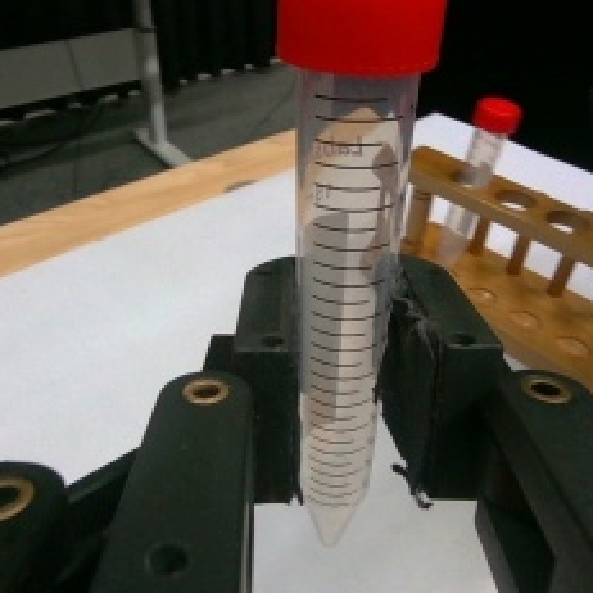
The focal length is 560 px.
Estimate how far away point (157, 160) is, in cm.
185.6
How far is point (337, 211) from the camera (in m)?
0.077
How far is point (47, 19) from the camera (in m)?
1.801
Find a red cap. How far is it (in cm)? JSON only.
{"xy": [360, 21], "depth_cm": 6.0}
